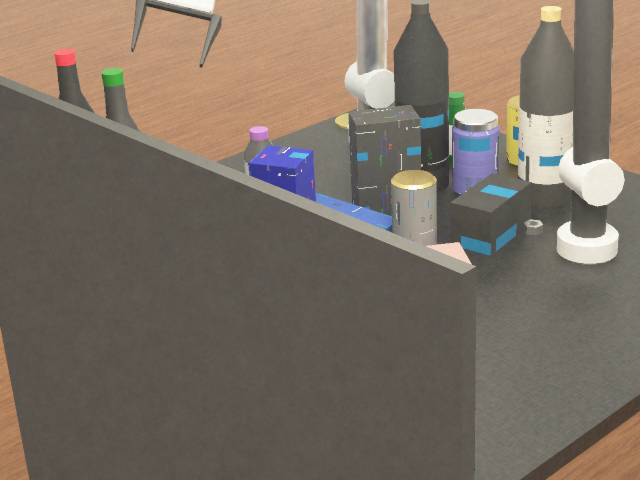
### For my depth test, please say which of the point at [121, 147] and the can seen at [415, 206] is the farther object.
can seen at [415, 206]

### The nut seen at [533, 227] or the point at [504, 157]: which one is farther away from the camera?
point at [504, 157]

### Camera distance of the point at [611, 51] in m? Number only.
1.66

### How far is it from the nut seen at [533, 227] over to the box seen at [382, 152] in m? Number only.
0.26

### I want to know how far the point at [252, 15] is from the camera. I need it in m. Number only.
5.89

